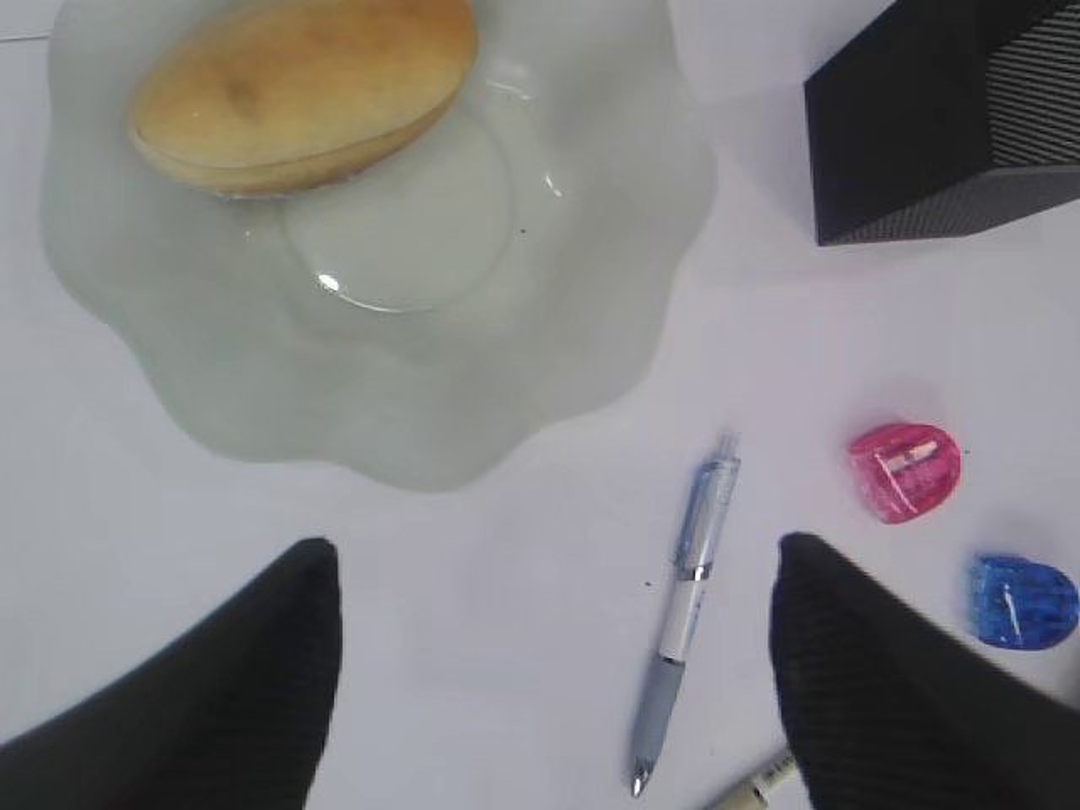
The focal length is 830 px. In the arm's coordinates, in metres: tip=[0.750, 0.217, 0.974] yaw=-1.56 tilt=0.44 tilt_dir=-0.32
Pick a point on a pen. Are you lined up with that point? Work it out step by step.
Pen: pixel (714, 481)
Going straight down, the gripper lands at: (469, 482)
Gap right in the image ~ 0.097 m
Gap up in the image ~ 0.001 m
Image right, in the arm's axes = (cos(yaw), sin(yaw)) = (cos(-1.56), sin(-1.56)) = (0.011, -1.000)
Image up, in the arm's axes = (-sin(yaw), cos(yaw)) = (1.000, 0.011)
Move = gap right * image right + gap up * image up = 0.097 * (0.011, -1.000) + 0.001 * (1.000, 0.011) = (0.002, -0.097) m
Target = tip + move = (0.750, 0.217) + (0.002, -0.097) = (0.752, 0.120) m
Length of the move = sqrt(0.002**2 + (-0.097)**2) = 0.097 m
Lined up (within 0.02 m)? 0.097 >= 0.02, so no
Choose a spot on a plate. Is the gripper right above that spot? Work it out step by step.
Plate: pixel (392, 324)
Going straight down, the gripper lands at: (469, 482)
Gap right in the image ~ -0.031 m
Gap up in the image ~ 0.061 m
Image right, in the arm's axes = (cos(yaw), sin(yaw)) = (cos(-1.56), sin(-1.56)) = (0.011, -1.000)
Image up, in the arm's axes = (-sin(yaw), cos(yaw)) = (1.000, 0.011)
Move = gap right * image right + gap up * image up = -0.031 * (0.011, -1.000) + 0.061 * (1.000, 0.011) = (0.061, 0.032) m
Target = tip + move = (0.750, 0.217) + (0.061, 0.032) = (0.811, 0.249) m
Length of the move = sqrt(0.061**2 + 0.032**2) = 0.069 m
Lined up (within 0.02 m)? 0.069 >= 0.02, so no
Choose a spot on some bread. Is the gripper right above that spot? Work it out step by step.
Bread: pixel (291, 93)
Going straight down, the gripper lands at: (469, 482)
Gap right in the image ~ -0.061 m
Gap up in the image ~ 0.125 m
Image right, in the arm's axes = (cos(yaw), sin(yaw)) = (cos(-1.56), sin(-1.56)) = (0.011, -1.000)
Image up, in the arm's axes = (-sin(yaw), cos(yaw)) = (1.000, 0.011)
Move = gap right * image right + gap up * image up = -0.061 * (0.011, -1.000) + 0.125 * (1.000, 0.011) = (0.124, 0.062) m
Target = tip + move = (0.750, 0.217) + (0.124, 0.062) = (0.874, 0.279) m
Length of the move = sqrt(0.124**2 + 0.062**2) = 0.139 m
Lined up (within 0.02 m)? 0.139 >= 0.02, so no
